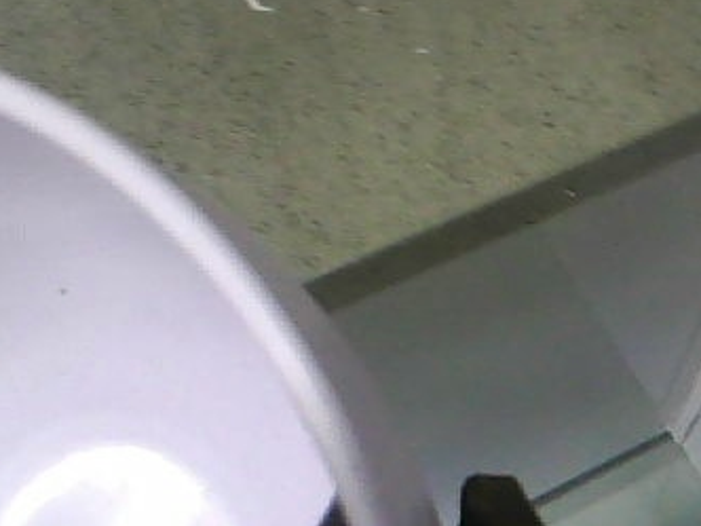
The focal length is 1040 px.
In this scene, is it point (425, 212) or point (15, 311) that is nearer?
point (15, 311)

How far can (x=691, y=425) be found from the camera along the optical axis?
1004mm

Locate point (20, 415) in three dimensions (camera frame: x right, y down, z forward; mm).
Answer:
(-50, 23, 164)

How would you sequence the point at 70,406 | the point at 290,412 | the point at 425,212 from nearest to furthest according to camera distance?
1. the point at 290,412
2. the point at 70,406
3. the point at 425,212

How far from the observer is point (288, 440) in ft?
0.465

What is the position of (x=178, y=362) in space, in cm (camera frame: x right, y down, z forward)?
(-2.4, 1.4, 14.9)

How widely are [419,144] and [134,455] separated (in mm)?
345

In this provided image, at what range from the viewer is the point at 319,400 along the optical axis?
9.5 centimetres

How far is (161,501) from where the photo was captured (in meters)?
0.157

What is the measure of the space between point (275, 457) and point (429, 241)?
341 millimetres

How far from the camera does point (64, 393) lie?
16.1 cm

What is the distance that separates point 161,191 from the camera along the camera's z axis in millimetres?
103

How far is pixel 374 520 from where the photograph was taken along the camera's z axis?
9.9 centimetres

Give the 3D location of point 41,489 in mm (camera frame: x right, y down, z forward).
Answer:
(-47, 35, 164)

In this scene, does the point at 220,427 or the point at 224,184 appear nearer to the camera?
the point at 220,427

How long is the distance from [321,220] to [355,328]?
81mm

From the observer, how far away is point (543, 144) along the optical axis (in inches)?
18.91

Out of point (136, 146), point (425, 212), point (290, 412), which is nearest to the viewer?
point (290, 412)

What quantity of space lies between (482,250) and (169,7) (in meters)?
0.201

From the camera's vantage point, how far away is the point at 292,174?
0.486m

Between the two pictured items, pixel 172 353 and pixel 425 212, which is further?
pixel 425 212

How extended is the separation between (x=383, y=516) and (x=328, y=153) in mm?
397

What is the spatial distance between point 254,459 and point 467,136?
35.7cm
